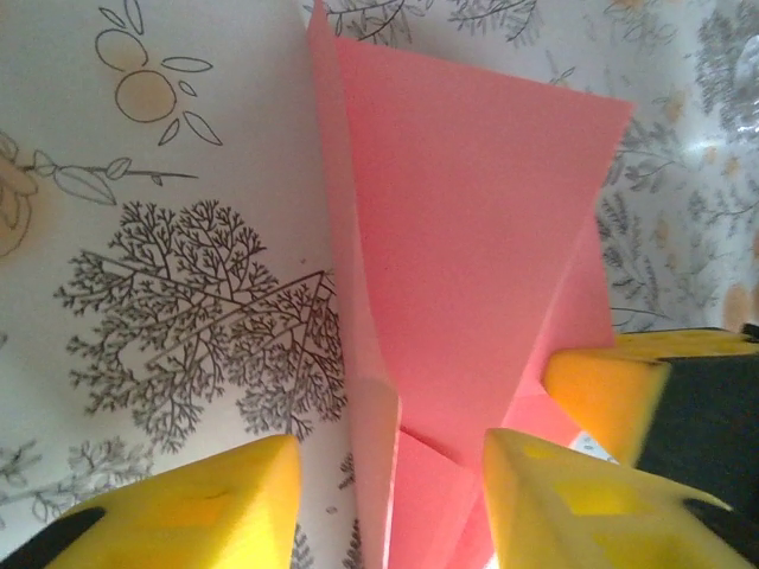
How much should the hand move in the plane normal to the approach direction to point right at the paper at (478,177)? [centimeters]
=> The alignment correction needed for the paper at (478,177) in the gripper's own frame is 2cm right and 5cm up.
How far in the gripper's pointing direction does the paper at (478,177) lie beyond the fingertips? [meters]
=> I'd say 0.04m.
